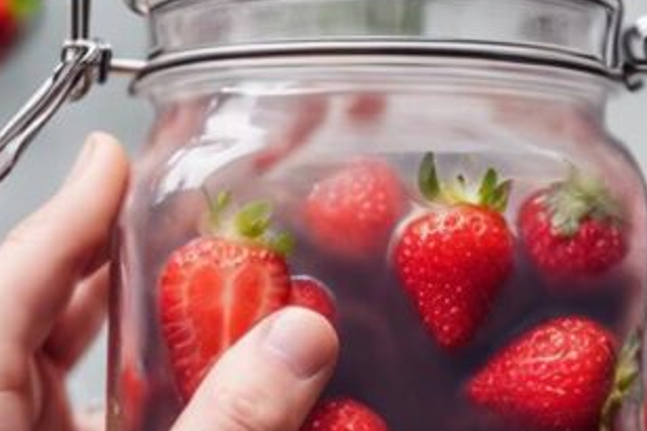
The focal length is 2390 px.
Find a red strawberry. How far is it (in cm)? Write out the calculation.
Position in the image: (219, 289)
Opposite edges: (175, 387), (265, 204)
Span in pixels = √((265 - 175)² + (387 - 204)²) = 204 px
Actual span ≈ 3.9 cm
Distance from the camera = focal length × actual span / span in pixels = 2390 × 3.9 / 204 = 45.7 cm
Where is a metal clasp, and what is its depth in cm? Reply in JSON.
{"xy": [26, 118], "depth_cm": 48.9}
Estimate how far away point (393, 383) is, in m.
0.462
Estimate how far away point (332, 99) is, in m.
0.479
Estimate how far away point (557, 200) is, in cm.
47.3
